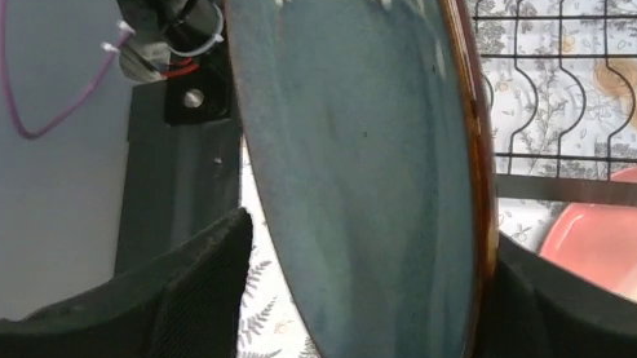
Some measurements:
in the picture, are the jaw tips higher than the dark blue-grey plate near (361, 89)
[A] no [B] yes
[A]
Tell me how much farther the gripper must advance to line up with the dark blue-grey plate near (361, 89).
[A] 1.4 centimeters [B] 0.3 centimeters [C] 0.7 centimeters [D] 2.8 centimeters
[D]
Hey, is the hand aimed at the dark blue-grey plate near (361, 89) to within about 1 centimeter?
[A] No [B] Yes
[A]
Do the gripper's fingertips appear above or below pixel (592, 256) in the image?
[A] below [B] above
[B]
